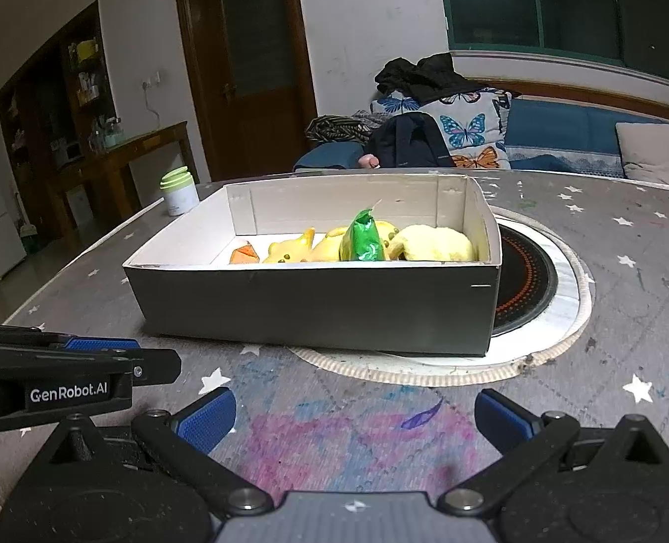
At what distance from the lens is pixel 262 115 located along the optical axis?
7.629 ft

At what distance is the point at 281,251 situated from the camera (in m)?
0.313

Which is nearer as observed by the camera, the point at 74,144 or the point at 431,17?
the point at 431,17

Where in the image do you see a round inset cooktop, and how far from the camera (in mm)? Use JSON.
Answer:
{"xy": [529, 276], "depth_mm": 308}

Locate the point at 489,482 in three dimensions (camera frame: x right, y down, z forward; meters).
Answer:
(0.029, 0.039, 0.056)

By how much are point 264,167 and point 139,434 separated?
2603 mm

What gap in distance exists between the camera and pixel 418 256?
0.261 metres

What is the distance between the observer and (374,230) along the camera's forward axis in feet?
0.826

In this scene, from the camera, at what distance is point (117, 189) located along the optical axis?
1.853 m

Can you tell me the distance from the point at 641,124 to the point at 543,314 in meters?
1.949

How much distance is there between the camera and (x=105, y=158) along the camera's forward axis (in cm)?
176.7

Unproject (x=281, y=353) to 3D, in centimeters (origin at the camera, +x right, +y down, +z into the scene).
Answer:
(-3.9, 6.0, 26.4)

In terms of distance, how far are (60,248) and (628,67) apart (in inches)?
205.43

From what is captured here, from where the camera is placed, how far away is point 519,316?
261 millimetres

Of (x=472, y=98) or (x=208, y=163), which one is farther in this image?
(x=208, y=163)

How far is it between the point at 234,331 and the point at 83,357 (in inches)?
6.60

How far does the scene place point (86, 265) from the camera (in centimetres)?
51.5

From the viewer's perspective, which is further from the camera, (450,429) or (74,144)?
(74,144)
